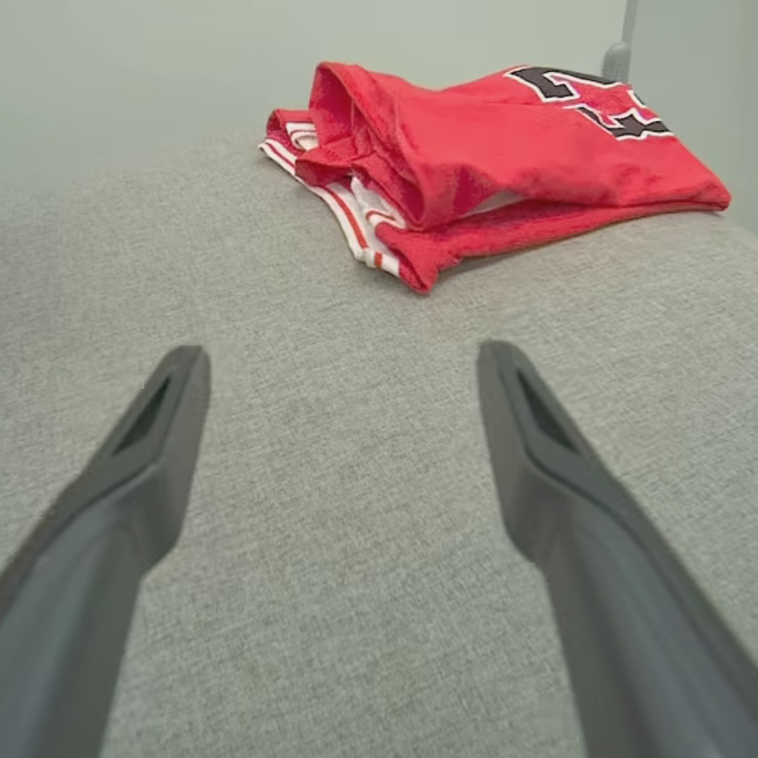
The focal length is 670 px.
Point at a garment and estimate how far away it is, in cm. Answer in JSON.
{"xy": [484, 167], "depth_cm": 28.5}
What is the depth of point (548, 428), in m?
0.09
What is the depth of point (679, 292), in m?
0.28
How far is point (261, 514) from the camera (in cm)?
21.1
